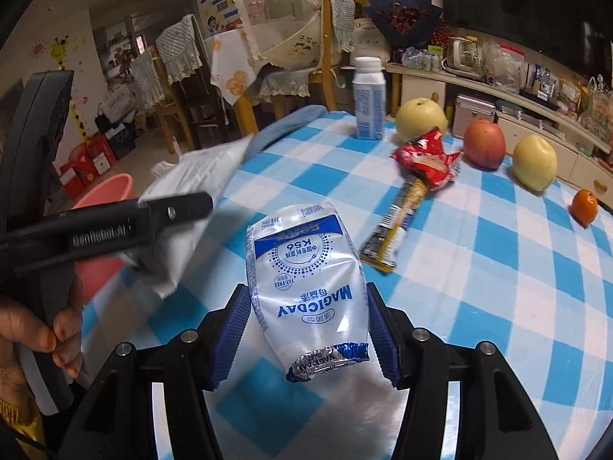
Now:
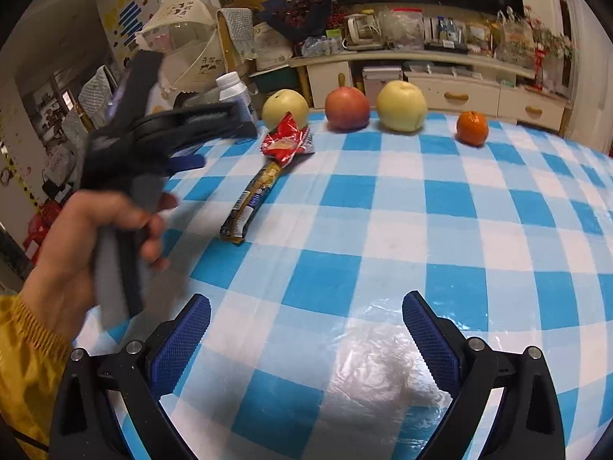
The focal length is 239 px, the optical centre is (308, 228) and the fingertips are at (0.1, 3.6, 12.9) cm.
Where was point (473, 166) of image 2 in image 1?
[583, 248]
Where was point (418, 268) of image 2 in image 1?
[548, 343]
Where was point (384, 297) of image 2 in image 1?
[524, 368]
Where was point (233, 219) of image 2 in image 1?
[382, 239]
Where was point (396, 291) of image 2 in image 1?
[532, 363]
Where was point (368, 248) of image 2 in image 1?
[516, 314]
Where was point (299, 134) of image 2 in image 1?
[447, 156]
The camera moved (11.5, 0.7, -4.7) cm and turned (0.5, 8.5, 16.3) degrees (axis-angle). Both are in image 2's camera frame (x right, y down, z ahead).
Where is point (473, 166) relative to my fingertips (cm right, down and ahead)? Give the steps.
Match in image 1: (583, 248)
Lens distortion: too large to triangulate
Depth by eye ~ 24.2 cm
Right of the camera ~ 20.9 cm
Down from the camera ~ -7.8 cm
Offset = (right, down, depth) - fingertips = (20.9, -7.8, 24.2) - (0.1, 3.6, 12.9) = (20.8, -11.4, 11.3) cm
Between the fingers? no
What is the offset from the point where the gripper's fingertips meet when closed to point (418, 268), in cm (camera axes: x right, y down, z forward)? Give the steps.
Match in image 1: (548, 343)
Lens distortion: too large to triangulate
Depth by eye ~ 17.9 cm
Right of the camera ~ 9.0 cm
Down from the camera ~ 3.3 cm
Offset = (right, down, depth) - fingertips = (9.0, 3.3, 17.9) - (0.1, 3.6, 12.9) = (8.9, -0.3, 5.0) cm
Between the fingers? no
